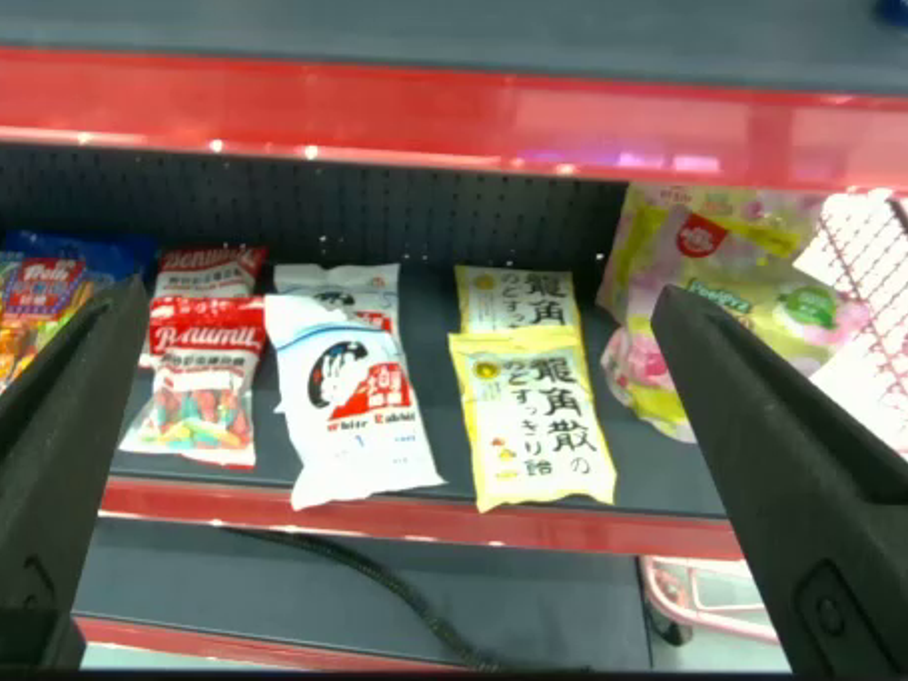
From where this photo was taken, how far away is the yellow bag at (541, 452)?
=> 59.8 centimetres
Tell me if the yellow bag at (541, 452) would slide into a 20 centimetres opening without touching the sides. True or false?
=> true
